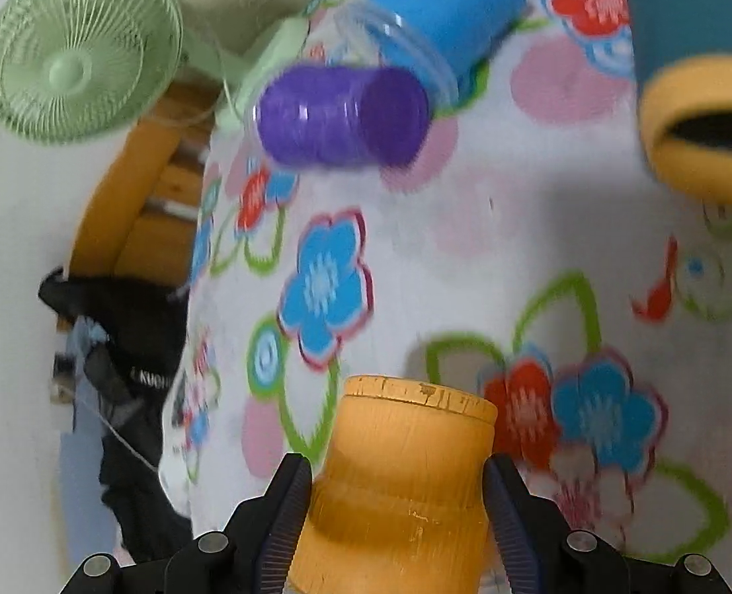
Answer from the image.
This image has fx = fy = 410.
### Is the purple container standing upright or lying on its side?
The purple container is lying on its side.

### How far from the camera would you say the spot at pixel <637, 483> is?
10 centimetres

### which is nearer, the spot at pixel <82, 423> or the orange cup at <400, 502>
the orange cup at <400, 502>

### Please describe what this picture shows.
The picture shows a gripper with black fingers around an orange cylindrical object above a table with a floral cloth, with other colourful containers and a green fan nearby.

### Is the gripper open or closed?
Closed around an object.

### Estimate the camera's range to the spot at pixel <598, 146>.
13 centimetres

